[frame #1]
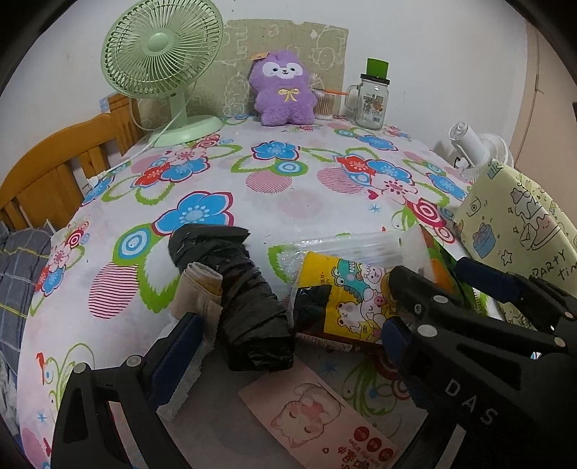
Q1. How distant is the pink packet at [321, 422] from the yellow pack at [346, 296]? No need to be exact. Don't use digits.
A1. Seven centimetres

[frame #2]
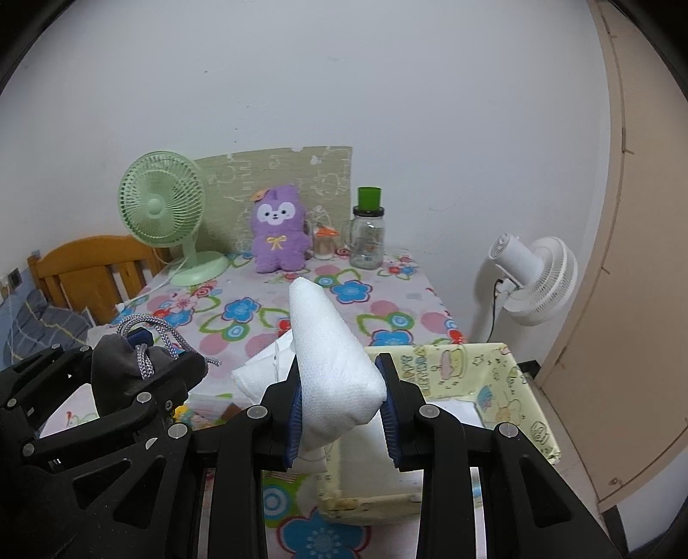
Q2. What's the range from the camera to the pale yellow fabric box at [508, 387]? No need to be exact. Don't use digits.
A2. Twenty-two centimetres

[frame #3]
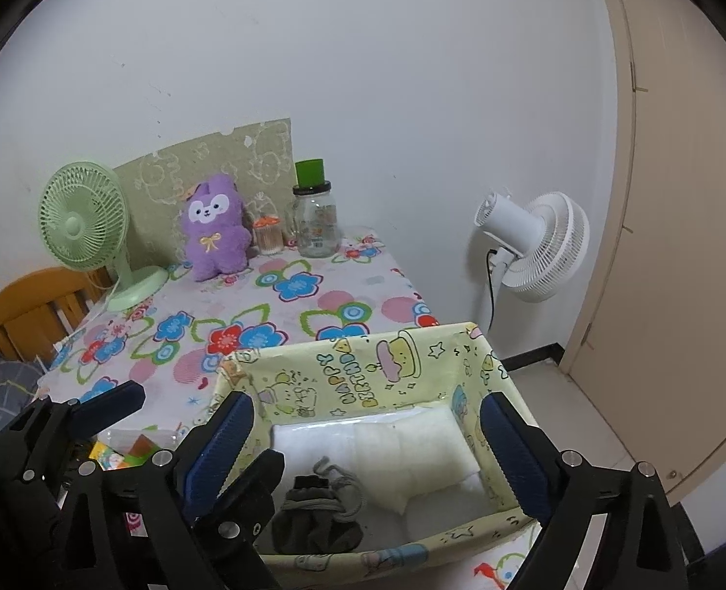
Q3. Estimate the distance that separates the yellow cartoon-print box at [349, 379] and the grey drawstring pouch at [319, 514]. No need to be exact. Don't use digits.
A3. Eleven centimetres

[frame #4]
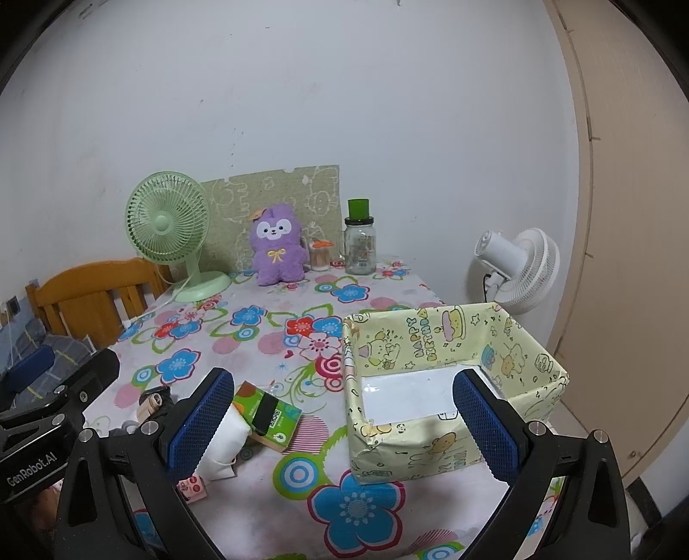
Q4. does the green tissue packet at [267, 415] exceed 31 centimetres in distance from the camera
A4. No

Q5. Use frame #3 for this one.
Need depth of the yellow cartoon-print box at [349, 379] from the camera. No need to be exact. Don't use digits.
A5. Twenty-three centimetres

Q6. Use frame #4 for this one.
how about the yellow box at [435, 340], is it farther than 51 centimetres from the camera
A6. No

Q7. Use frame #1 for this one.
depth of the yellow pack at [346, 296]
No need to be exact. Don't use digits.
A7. Twelve centimetres

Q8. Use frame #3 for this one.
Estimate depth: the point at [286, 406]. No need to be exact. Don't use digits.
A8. Twenty-three centimetres

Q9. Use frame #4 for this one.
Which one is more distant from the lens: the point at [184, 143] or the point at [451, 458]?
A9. The point at [184, 143]

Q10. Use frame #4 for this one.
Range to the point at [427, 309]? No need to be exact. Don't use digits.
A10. Twenty-nine centimetres

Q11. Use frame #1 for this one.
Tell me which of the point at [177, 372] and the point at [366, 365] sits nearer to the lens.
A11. The point at [177, 372]

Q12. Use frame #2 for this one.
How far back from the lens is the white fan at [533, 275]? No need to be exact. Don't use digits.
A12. Sixty centimetres

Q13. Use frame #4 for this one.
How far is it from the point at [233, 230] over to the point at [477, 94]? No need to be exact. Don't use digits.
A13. Ninety centimetres

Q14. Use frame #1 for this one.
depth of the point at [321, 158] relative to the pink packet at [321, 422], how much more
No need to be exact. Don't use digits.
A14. Twenty-one centimetres

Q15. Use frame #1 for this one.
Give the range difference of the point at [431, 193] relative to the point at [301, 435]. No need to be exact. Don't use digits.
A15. Eighteen centimetres

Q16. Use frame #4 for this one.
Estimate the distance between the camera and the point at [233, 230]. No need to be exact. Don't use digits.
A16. Seventy-one centimetres

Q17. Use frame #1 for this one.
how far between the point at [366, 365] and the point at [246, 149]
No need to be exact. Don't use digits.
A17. Thirty-three centimetres

